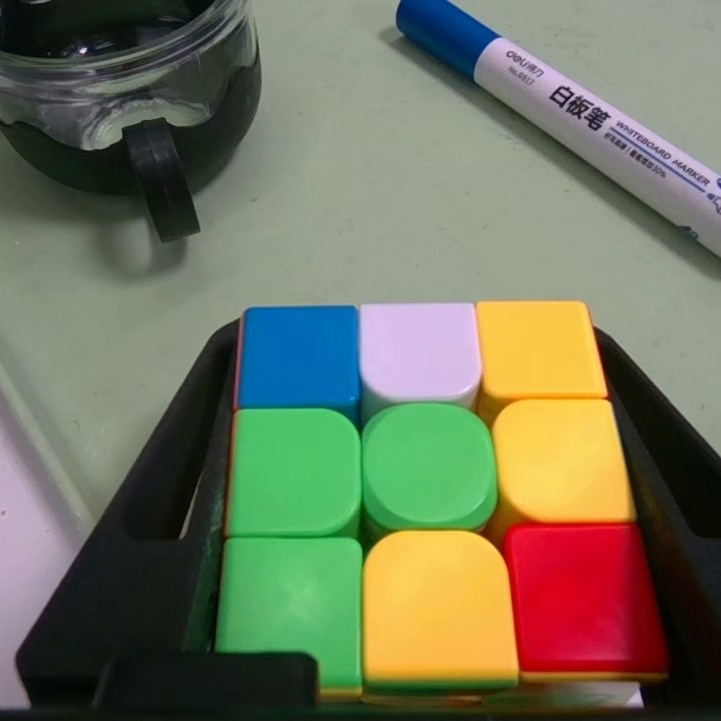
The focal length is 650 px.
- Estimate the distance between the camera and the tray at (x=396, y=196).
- 19.0 cm
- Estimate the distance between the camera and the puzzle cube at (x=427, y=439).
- 8.7 cm
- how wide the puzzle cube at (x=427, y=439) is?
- 1.7 cm
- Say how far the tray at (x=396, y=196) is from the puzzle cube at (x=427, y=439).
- 11.8 cm
